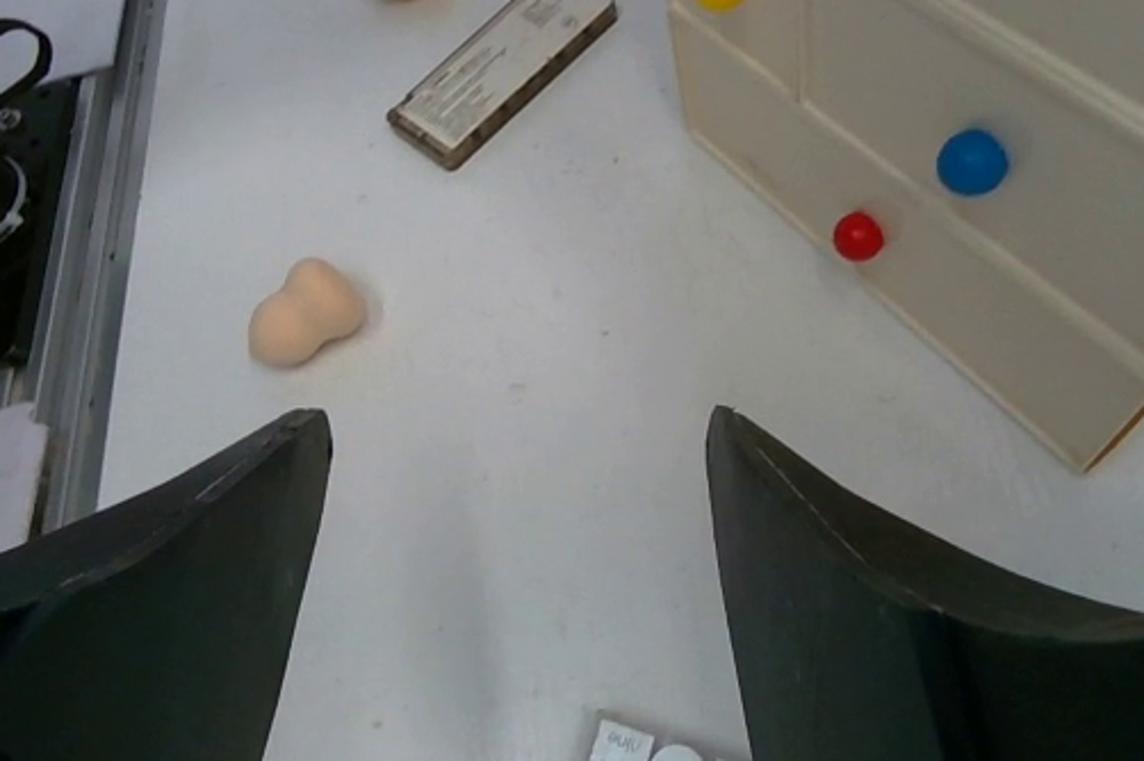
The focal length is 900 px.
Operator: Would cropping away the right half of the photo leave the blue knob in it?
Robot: no
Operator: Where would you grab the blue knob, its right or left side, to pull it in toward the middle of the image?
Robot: left
